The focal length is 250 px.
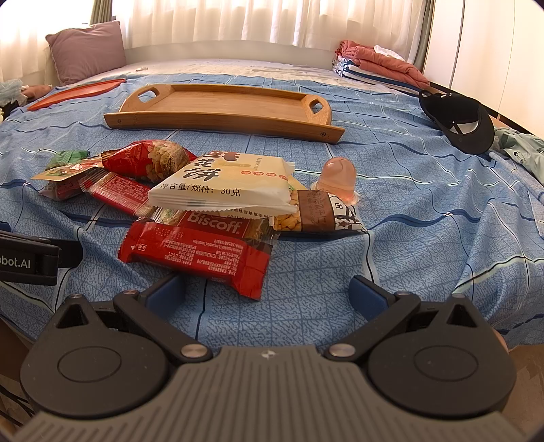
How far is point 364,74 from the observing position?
1172 millimetres

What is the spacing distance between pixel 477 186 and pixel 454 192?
11.2 centimetres

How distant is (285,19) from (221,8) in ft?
1.425

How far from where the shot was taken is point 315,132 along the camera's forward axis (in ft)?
1.126

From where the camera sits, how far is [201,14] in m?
1.246

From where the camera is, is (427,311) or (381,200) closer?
(427,311)

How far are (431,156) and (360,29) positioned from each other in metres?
1.568

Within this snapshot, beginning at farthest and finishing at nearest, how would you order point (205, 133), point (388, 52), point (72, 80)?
point (388, 52)
point (72, 80)
point (205, 133)

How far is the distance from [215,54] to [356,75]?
945 mm

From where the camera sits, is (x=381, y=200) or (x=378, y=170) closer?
(x=381, y=200)

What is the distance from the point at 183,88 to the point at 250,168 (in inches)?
17.84

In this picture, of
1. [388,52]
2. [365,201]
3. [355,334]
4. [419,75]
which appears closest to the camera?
[355,334]

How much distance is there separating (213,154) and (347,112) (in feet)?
1.368

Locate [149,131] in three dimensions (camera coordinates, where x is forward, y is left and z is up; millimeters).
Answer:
(324, 172, 124)

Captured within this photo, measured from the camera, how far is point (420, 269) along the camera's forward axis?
0.499ft

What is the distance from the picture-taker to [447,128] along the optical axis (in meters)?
0.612

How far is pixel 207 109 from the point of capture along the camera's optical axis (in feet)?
1.310

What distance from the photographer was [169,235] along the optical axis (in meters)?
0.147

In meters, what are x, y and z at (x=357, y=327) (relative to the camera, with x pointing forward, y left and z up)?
(0.127, -0.050, -0.062)

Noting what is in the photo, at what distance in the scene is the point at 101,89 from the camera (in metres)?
0.615

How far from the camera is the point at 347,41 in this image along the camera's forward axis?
1329 millimetres

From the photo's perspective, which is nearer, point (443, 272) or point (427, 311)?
point (427, 311)

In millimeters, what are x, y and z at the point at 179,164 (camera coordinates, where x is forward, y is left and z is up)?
(203, 76, 45)
